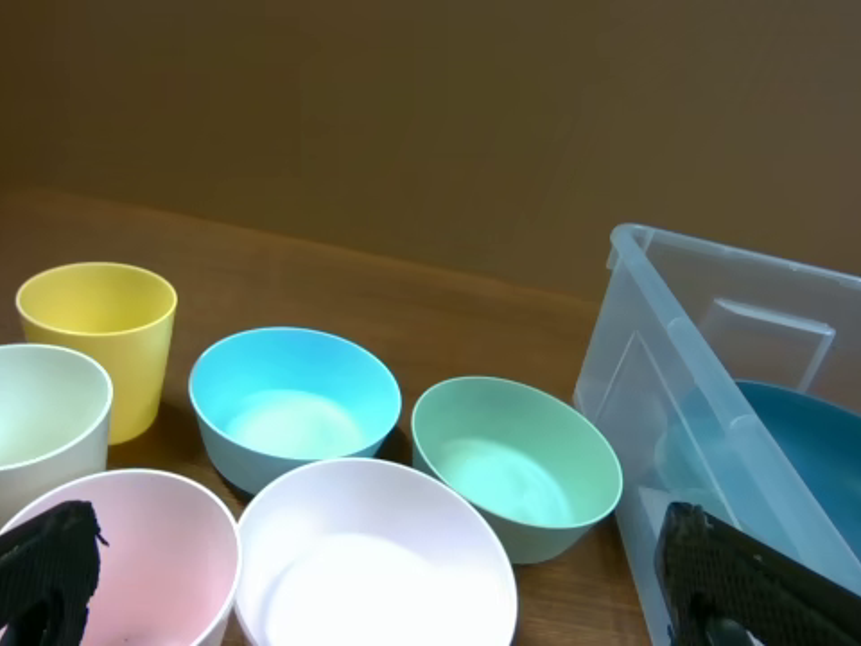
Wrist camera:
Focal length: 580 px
Q1. Measure how far the yellow cup located at (95, 305) is from the gripper's fingertips.
A1. 29.3 cm

Q2. Are the gripper fingertips closer than 20 cm to the blue bowl located at (295, 393)? Answer yes or no.
A2. No

